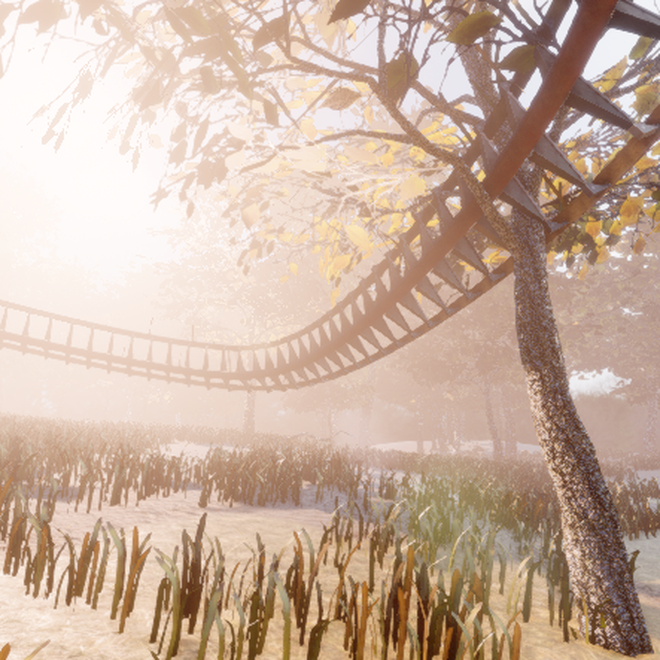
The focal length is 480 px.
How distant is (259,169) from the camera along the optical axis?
845 cm

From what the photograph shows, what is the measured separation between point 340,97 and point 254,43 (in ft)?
4.74

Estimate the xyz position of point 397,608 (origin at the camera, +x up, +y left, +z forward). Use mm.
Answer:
(-3456, -820, 5601)

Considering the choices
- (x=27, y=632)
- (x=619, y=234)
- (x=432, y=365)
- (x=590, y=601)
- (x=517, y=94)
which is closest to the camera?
(x=27, y=632)

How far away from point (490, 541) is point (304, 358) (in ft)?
36.2

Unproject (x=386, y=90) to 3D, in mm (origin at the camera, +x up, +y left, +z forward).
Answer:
(3135, -720, 6803)

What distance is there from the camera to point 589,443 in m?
7.28

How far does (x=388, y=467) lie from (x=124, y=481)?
74.1ft

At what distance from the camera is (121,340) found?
73.7 meters

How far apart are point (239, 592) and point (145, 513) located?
505 centimetres

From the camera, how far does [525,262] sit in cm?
813

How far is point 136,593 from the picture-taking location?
5858mm

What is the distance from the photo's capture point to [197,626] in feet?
17.1

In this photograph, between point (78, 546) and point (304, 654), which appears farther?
point (78, 546)

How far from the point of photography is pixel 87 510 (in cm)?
933

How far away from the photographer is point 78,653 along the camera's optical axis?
427 centimetres

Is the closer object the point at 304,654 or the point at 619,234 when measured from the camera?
the point at 304,654

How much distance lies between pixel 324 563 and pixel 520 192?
23.6 feet

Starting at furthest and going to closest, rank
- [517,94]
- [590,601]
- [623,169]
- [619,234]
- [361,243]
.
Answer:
[619,234] → [361,243] → [517,94] → [623,169] → [590,601]

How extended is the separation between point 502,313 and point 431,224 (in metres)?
39.2

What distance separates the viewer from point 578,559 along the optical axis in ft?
22.2

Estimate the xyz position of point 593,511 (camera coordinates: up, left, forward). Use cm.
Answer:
(-264, -375, 682)

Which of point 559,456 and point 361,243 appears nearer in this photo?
point 559,456
